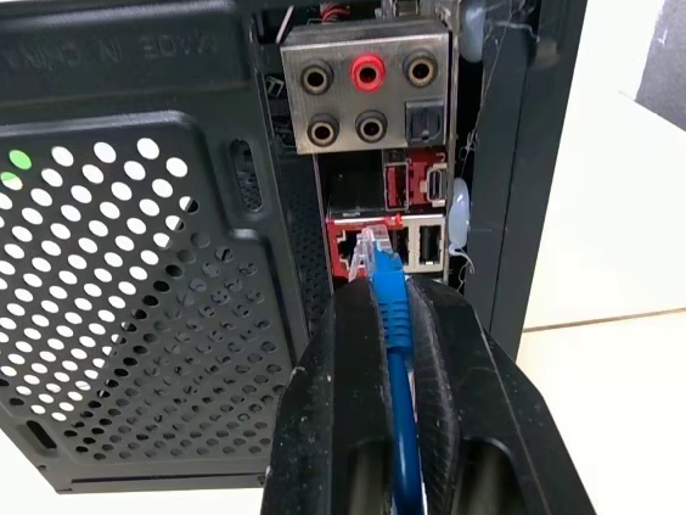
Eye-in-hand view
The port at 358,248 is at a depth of 12.9 cm.
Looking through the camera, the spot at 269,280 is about 13.9 cm away.
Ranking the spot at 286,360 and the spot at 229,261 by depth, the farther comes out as the spot at 286,360.
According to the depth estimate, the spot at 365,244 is 12.6 cm from the camera.
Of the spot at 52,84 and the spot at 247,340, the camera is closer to the spot at 52,84.
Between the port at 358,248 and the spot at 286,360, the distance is 5.3 cm.
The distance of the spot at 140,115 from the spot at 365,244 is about 6.2 cm.
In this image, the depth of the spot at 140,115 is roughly 10.8 cm.
